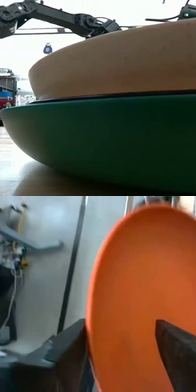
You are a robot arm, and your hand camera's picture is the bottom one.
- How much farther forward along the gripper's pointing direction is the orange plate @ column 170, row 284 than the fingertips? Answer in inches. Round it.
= 2
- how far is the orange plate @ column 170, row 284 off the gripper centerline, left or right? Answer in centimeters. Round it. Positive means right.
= +5
